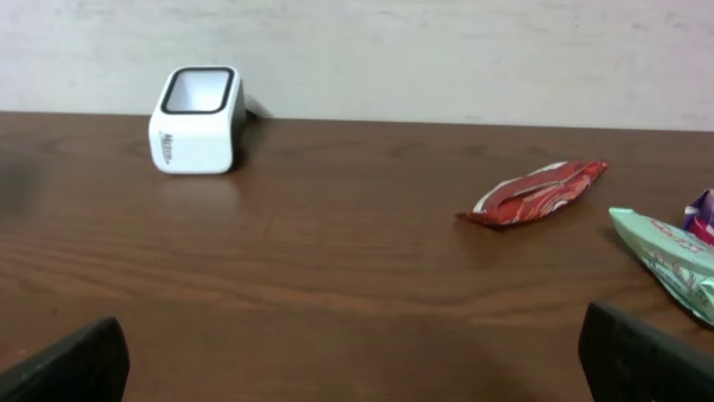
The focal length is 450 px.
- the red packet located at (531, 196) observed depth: 15.9 in
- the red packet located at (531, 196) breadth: 1.6 in
